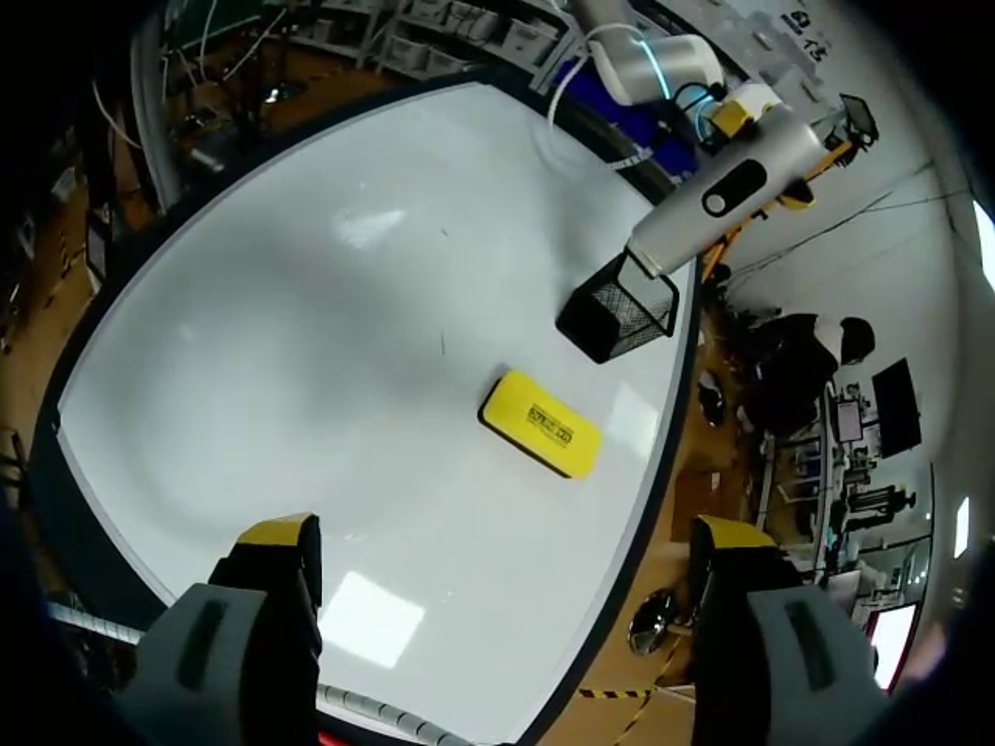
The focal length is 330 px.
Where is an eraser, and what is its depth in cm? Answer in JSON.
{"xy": [541, 425], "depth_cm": 27.0}
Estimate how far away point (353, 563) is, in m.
0.197
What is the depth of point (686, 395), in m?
0.411
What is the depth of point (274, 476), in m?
0.190
